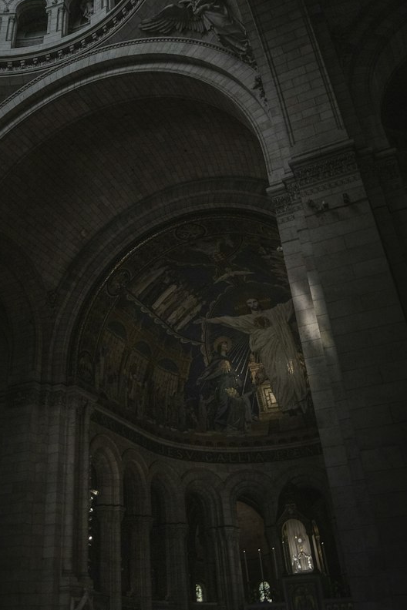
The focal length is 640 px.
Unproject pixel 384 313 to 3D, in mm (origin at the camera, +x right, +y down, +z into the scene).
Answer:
(2663, 56, 10006)

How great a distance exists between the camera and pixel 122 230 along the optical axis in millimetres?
20993

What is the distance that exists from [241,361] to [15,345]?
31.2ft

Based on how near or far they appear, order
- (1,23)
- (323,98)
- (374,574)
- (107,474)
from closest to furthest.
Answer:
1. (374,574)
2. (323,98)
3. (1,23)
4. (107,474)

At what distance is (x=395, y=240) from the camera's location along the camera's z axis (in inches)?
431

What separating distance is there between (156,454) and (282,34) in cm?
1730

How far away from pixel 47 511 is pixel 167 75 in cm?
1283

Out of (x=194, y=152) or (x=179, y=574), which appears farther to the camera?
(x=179, y=574)

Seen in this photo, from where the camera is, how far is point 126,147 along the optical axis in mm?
18940

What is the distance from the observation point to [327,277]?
34.8ft

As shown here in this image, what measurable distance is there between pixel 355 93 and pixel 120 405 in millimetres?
14749

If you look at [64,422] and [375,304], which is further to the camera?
[64,422]

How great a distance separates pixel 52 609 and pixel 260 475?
37.1 feet

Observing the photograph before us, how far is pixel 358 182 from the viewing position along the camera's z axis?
1093cm

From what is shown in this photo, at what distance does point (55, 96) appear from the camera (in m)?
16.4

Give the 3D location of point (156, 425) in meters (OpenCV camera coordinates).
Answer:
(-1.84, 4.41, 25.22)

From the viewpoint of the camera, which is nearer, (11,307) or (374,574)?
(374,574)

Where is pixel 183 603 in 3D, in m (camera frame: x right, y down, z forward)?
(-0.81, 10.17, 24.36)

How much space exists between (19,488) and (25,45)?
43.5 feet

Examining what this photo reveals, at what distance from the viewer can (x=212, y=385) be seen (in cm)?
2678

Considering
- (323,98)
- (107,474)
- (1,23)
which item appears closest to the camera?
(323,98)

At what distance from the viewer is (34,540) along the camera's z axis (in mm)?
18840

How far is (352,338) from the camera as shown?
1010 centimetres
